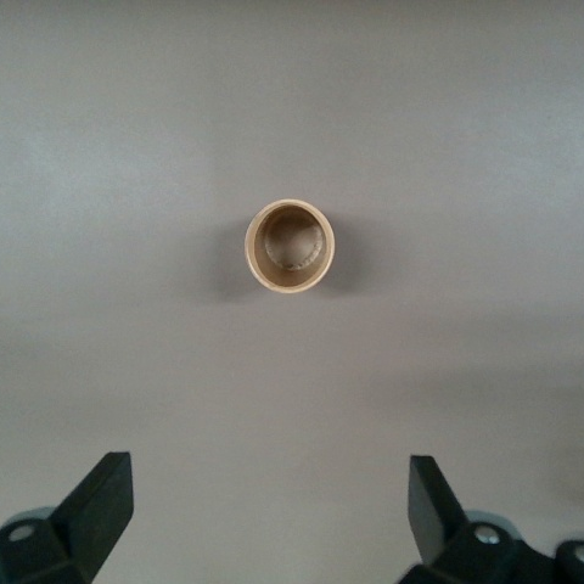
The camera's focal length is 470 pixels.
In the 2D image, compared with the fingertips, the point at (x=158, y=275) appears higher.
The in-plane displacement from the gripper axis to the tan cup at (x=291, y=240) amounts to 0.1 in left and 3.0 in up.
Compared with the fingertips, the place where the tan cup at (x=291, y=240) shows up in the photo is higher.
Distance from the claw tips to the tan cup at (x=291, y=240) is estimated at 14.9 in.
